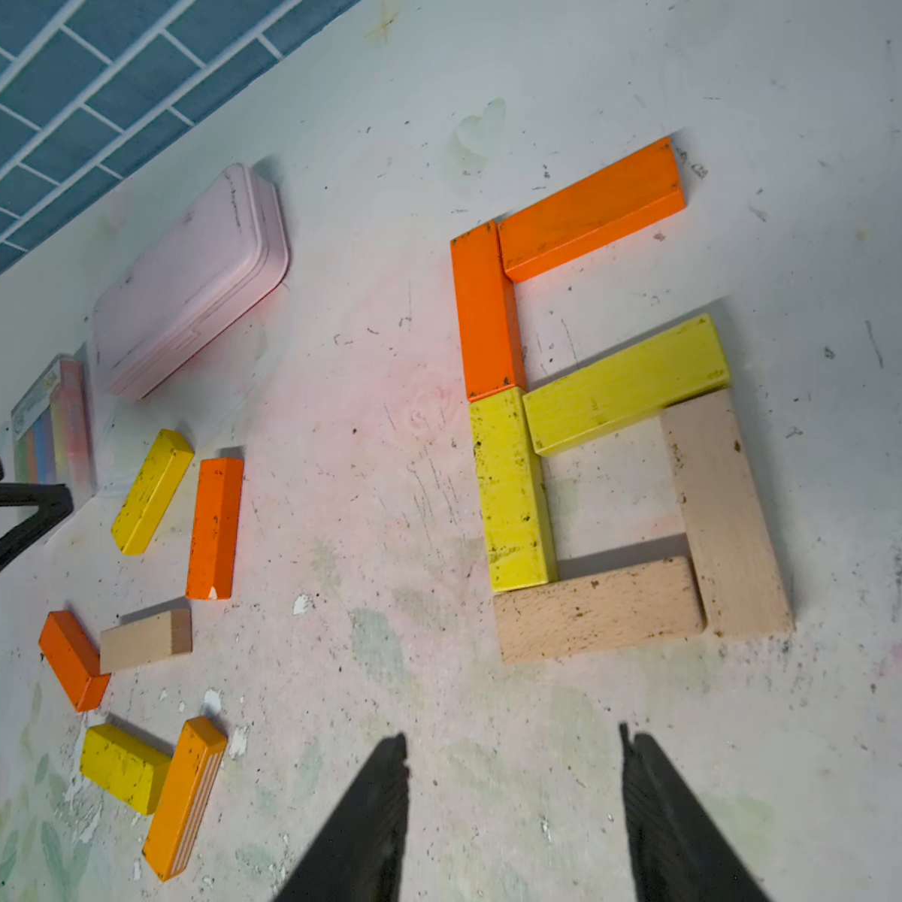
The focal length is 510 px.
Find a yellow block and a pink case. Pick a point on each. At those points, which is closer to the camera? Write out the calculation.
Yellow block: pixel (672, 367), depth ≈ 21.6 cm
Pink case: pixel (216, 261), depth ≈ 35.5 cm
Comparison: 21.6 < 35.5
Answer: yellow block
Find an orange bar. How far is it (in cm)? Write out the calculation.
Position in the image: (632, 192)
Edge pixels: (576, 183), (606, 244)
Apparent size = √((606 − 576)² + (244 − 183)²) = 68 px
True size ≈ 3.2 cm
Distance = focal length × true size ÷ apparent size = 510 × 3.2 ÷ 68 = 24.0 cm
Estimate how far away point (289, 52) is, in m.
0.434
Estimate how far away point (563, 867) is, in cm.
22.0
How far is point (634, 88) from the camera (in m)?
0.259
